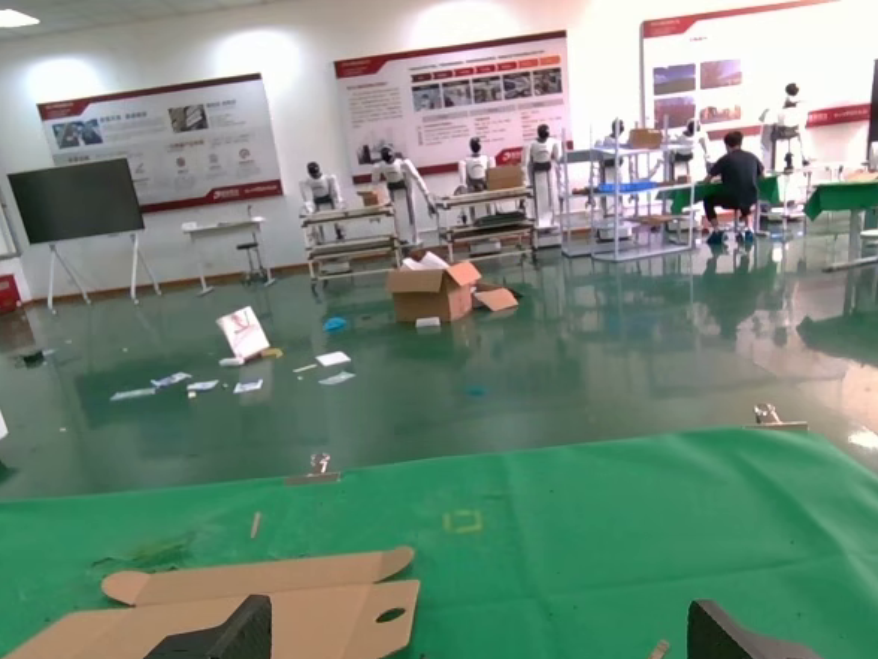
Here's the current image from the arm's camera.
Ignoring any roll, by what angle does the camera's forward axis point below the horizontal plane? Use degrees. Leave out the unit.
13
